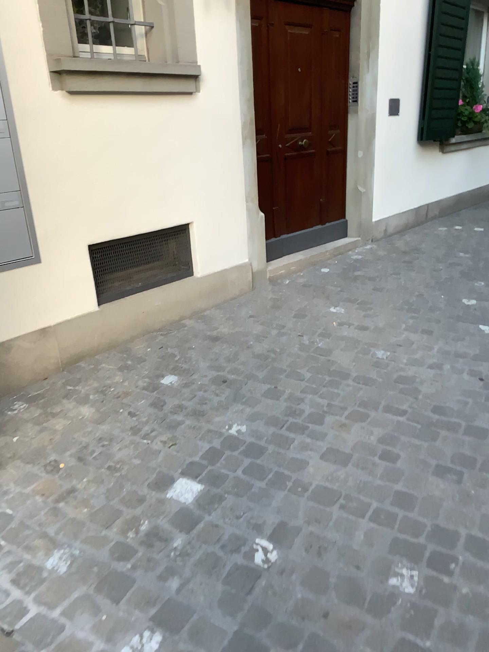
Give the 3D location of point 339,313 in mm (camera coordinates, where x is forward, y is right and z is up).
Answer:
(3533, 626, 37)

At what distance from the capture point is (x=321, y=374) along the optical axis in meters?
2.76

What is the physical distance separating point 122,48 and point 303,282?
6.65 feet

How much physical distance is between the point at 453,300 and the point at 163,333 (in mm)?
1970

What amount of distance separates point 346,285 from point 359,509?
95.5 inches

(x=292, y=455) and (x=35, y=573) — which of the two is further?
(x=292, y=455)

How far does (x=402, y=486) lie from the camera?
194 cm

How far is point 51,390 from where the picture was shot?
2.71m

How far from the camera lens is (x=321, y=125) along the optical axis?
4555 millimetres

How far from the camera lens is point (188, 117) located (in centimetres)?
329

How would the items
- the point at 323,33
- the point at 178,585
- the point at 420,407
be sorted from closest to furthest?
1. the point at 178,585
2. the point at 420,407
3. the point at 323,33

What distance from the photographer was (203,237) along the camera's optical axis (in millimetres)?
3586

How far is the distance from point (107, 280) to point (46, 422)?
0.97m

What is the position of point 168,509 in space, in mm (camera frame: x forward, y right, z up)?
(1874, -262, -663)

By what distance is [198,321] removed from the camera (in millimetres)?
3494

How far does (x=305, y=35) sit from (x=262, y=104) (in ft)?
2.38

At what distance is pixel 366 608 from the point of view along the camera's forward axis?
1479 mm

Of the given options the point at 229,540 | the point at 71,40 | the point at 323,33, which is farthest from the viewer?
the point at 323,33

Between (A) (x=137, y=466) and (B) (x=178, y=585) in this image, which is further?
(A) (x=137, y=466)

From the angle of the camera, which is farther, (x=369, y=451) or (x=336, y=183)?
(x=336, y=183)

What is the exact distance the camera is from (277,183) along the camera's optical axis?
428cm

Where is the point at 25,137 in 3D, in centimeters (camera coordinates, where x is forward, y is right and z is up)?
(251, -102, 85)

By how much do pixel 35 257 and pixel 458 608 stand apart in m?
2.28
